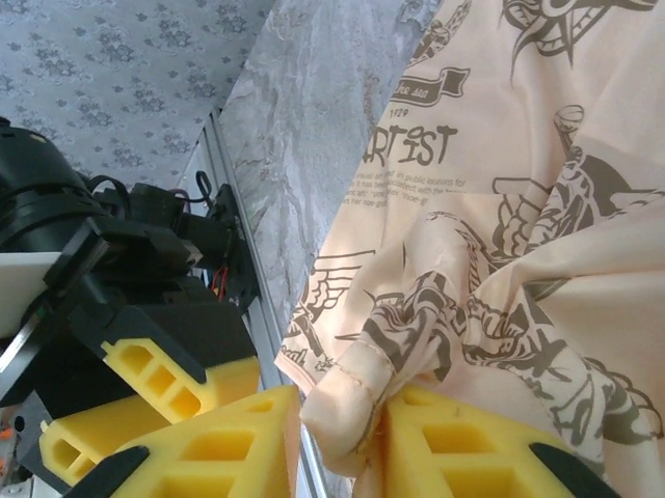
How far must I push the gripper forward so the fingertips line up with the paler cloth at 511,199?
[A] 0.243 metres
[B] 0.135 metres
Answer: B
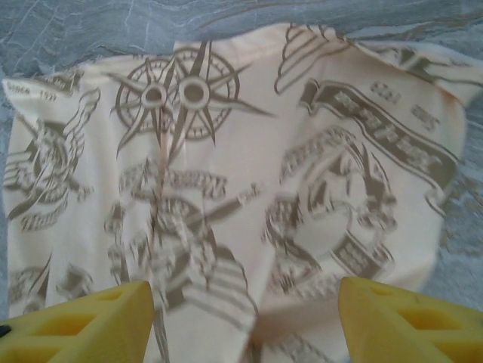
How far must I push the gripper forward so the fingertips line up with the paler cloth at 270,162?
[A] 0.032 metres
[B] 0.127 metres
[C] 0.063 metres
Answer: B
